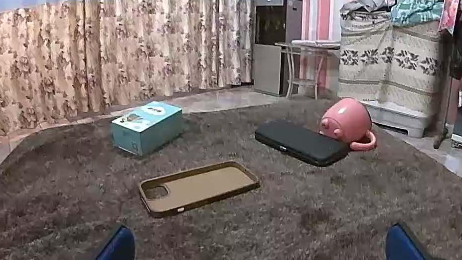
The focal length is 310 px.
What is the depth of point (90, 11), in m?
1.998
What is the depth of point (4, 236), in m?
0.247
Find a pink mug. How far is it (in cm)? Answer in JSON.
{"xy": [346, 123], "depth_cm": 50.7}
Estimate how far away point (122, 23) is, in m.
2.250
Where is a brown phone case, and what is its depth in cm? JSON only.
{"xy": [199, 186], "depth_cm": 39.7}
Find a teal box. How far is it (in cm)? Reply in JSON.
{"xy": [146, 127], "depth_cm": 46.2}
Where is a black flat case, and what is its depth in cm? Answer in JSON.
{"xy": [301, 143], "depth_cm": 50.5}
